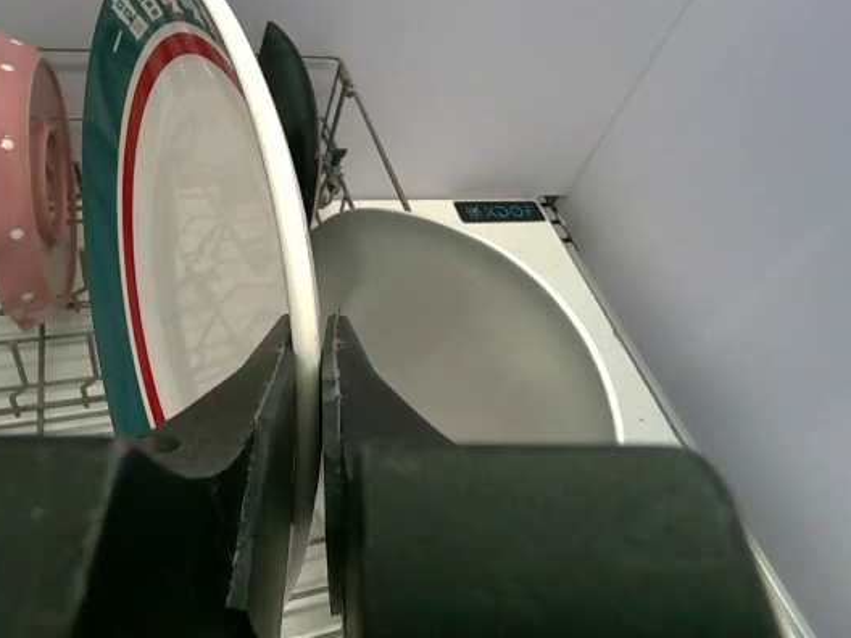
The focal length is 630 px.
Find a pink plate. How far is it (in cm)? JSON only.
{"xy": [23, 139], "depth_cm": 35.0}
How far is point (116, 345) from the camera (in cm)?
27.2
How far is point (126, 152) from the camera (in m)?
0.25
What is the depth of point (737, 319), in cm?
56.3
